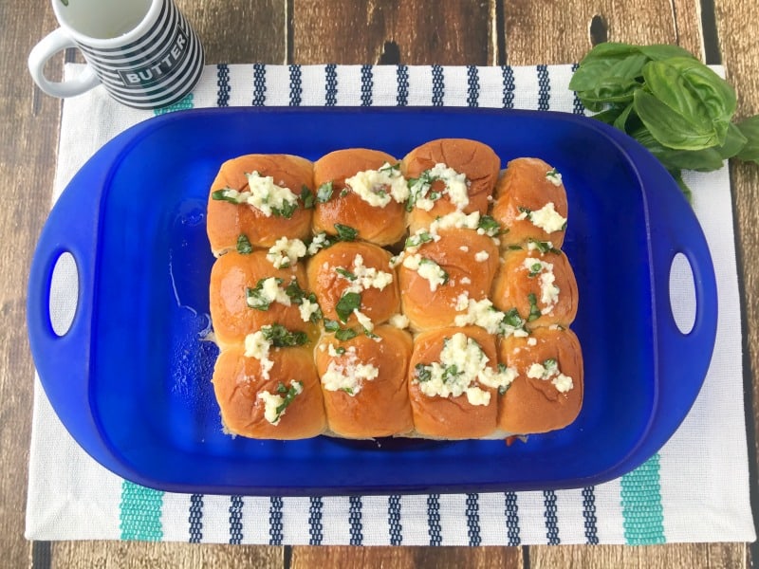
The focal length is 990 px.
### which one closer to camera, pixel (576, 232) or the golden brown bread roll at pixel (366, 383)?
the golden brown bread roll at pixel (366, 383)

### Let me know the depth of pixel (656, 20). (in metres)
0.704 m

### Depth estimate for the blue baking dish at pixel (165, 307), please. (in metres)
0.667 m

